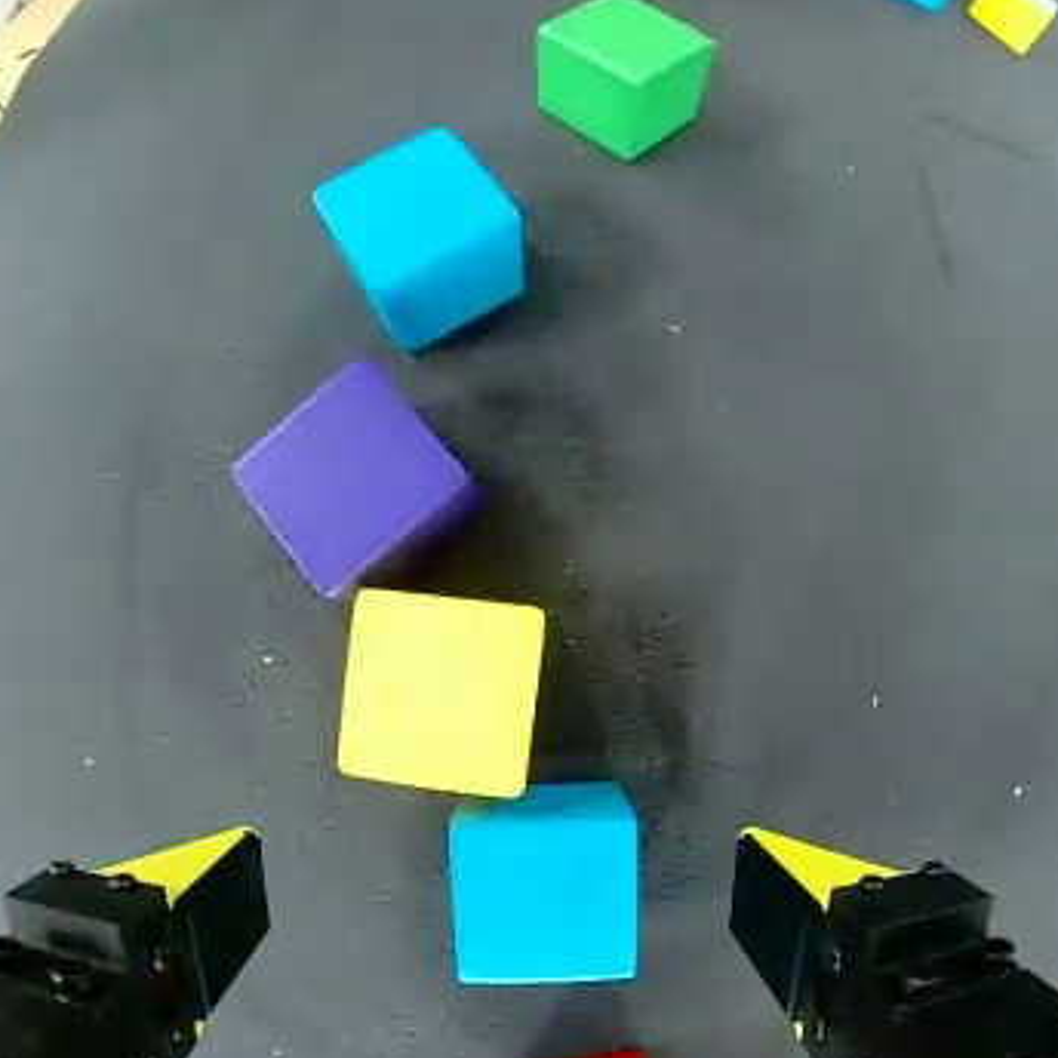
**Planning a pinch grasp on the purple cube @ (349, 481): how wide is it (centimeters)? Digits only.**
2.9

**What does the yellow cube @ (444, 672) measure across (centimeters)? Digits only.**
2.9

**What's the distance between the yellow cube @ (444, 672) and the green cube @ (619, 72) (centimeters)? Digits only.**
12.7

